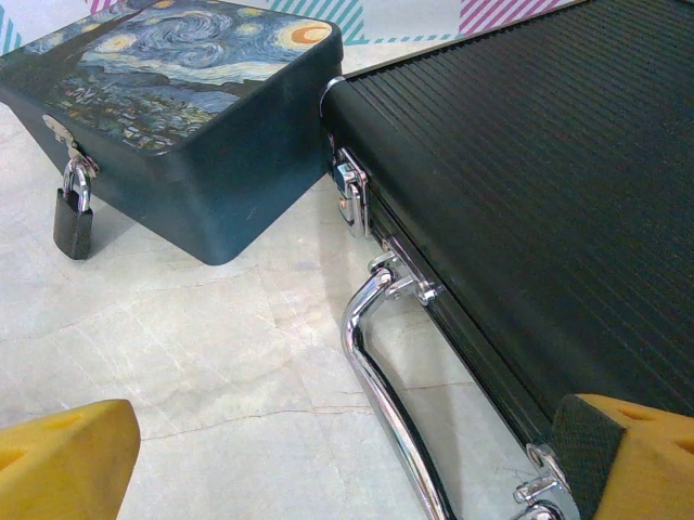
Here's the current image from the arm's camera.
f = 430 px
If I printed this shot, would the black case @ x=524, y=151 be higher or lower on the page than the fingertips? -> higher
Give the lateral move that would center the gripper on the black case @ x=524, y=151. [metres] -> 0.065 metres to the right
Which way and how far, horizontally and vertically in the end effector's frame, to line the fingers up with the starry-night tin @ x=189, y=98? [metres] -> 0.071 metres to the left, then 0.054 metres up
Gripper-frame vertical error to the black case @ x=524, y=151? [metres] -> 0.040 metres up
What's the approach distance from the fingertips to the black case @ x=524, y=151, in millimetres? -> 89 millimetres
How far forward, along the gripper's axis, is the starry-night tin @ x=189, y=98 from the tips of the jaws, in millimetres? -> 135 millimetres
